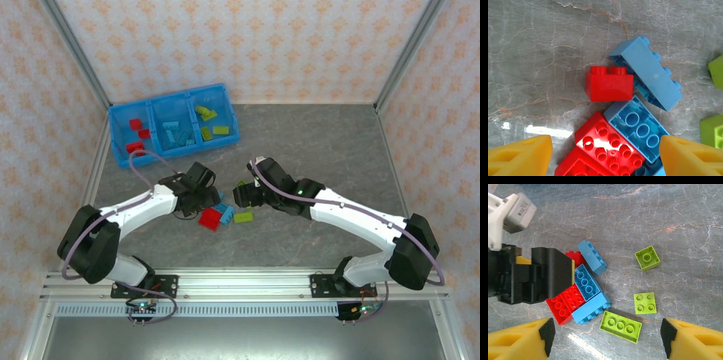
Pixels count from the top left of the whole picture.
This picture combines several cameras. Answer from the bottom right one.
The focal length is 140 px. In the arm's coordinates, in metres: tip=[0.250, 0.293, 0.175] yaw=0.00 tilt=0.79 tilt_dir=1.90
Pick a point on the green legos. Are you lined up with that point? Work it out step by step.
Green legos: pixel (645, 303)
Where the gripper would land if lowered vertically: (636, 317)
Error right in the image ≈ 0.016 m
Error up in the image ≈ 0.021 m
Image right, in the arm's axes = (cos(yaw), sin(yaw)) = (cos(0.00), sin(0.00)) = (1.000, 0.000)
Image up, in the arm's axes = (-sin(yaw), cos(yaw)) = (0.000, 1.000)
Move = error right × image right + error up × image up = 0.016 × (1.000, 0.000) + 0.021 × (0.000, 1.000) = (0.016, 0.021) m
Target = tip + move = (0.250, 0.293) + (0.016, 0.021) = (0.266, 0.314) m
Length of the move = √(0.016² + 0.021²) = 0.026 m
Lined up (within 0.02 m)? 0.026 ≥ 0.02, so no
